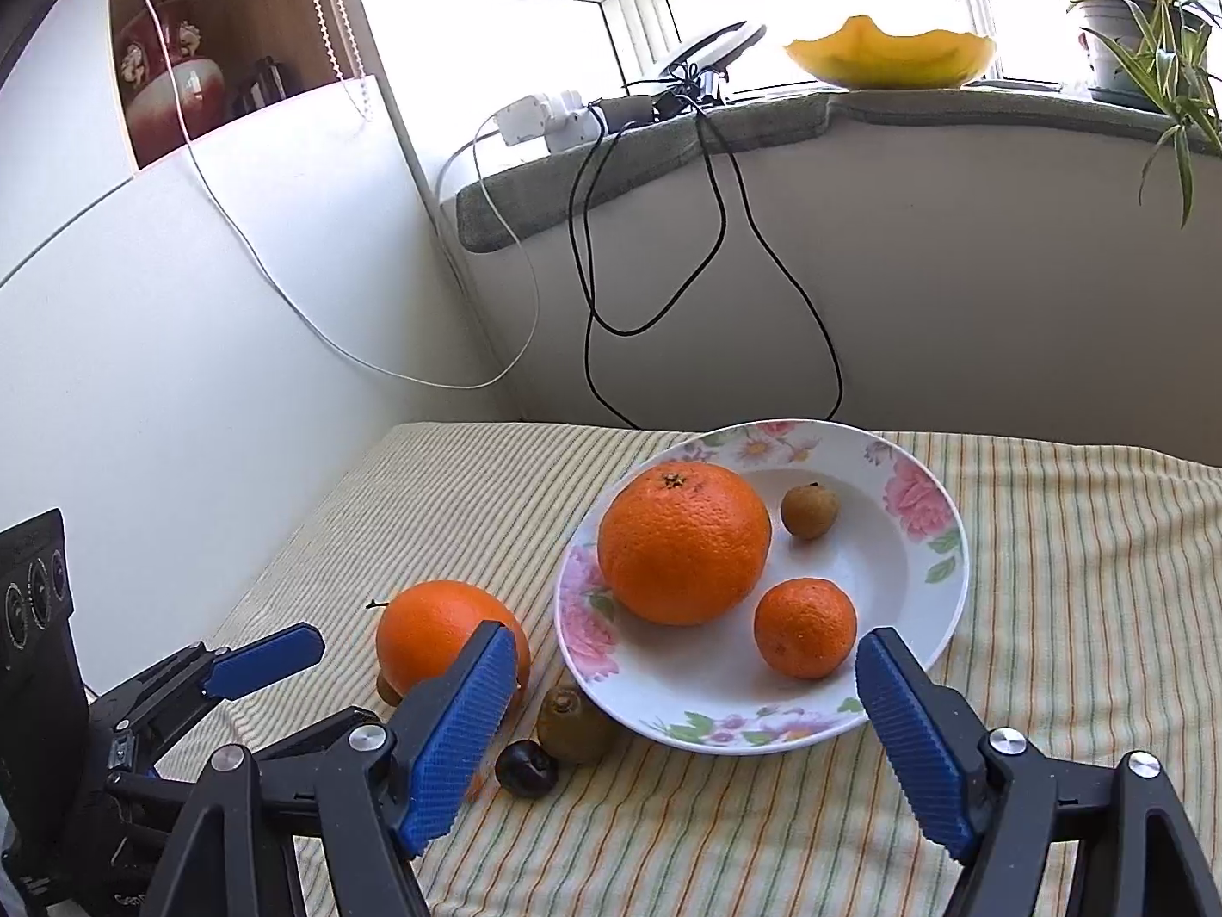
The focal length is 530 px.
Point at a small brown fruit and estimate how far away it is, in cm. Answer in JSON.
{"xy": [810, 511], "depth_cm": 23.7}
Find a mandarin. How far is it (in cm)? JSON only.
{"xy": [803, 628], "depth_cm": 18.0}
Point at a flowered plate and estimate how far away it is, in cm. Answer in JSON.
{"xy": [747, 737], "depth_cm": 16.2}
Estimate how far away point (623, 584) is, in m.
0.21
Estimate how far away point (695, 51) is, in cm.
69.6
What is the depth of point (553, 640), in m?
0.25
